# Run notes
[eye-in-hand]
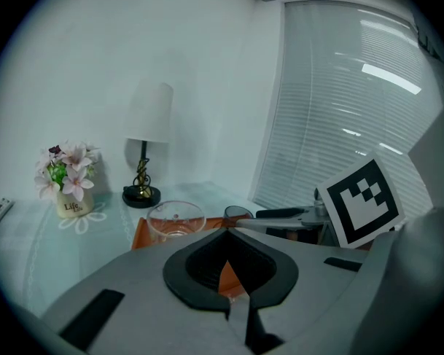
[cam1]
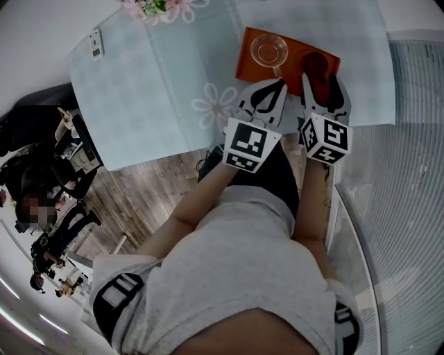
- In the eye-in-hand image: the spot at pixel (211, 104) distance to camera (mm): 515
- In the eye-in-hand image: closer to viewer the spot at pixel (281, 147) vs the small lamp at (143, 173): small lamp at (143, 173)
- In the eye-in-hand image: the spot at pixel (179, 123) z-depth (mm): 433
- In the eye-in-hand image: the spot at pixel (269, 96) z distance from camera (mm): 439
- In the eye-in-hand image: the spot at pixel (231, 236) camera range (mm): 96
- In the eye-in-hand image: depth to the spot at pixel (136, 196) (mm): 301
